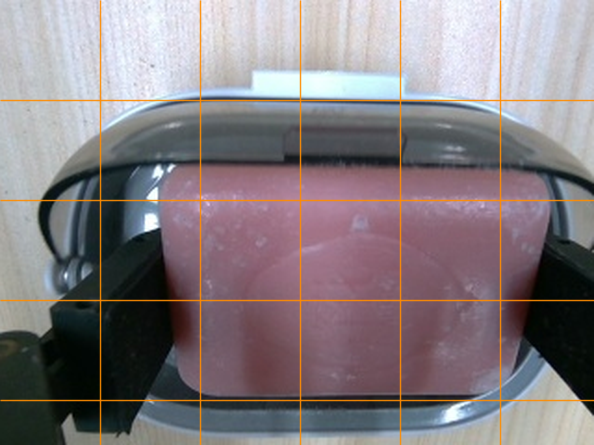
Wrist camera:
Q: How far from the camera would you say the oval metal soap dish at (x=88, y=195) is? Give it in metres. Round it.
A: Around 0.09 meters.
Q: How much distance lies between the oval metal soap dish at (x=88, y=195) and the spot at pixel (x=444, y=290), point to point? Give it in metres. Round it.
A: Around 0.08 meters.
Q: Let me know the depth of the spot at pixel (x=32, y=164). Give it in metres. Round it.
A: Around 0.14 meters.
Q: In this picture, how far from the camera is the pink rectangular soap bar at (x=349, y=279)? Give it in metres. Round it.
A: Around 0.07 meters.
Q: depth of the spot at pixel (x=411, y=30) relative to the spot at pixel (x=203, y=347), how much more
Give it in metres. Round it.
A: Around 0.04 meters.
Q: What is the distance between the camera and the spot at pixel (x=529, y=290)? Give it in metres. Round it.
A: Around 0.08 meters.
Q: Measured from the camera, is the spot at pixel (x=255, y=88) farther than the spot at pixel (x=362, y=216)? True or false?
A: True.
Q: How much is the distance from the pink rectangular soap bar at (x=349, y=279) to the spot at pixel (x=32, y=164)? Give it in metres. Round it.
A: Around 0.12 meters.
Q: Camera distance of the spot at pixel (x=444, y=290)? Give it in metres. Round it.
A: Around 0.07 meters.
